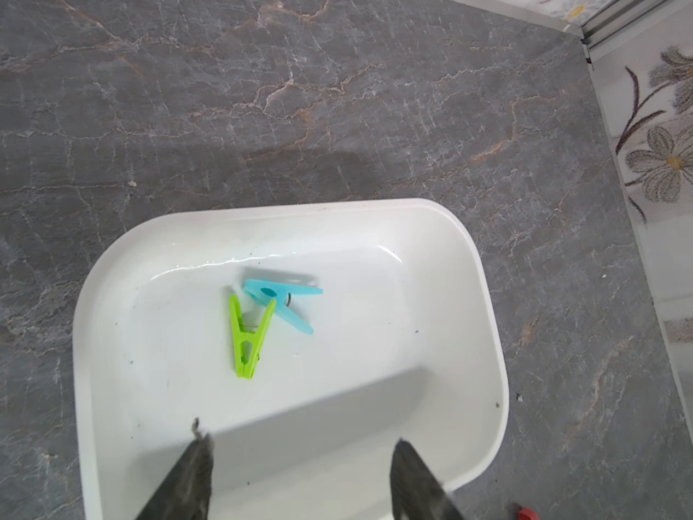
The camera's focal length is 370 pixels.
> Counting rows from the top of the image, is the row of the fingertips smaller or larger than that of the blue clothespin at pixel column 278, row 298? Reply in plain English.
The row number is larger for the fingertips.
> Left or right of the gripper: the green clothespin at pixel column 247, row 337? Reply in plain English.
For the green clothespin at pixel column 247, row 337, it's left.
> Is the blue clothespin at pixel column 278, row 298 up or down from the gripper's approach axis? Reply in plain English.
Shift down.
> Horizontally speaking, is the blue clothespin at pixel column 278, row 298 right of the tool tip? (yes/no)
No
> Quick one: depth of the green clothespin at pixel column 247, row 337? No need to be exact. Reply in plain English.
Approximately 9 inches.
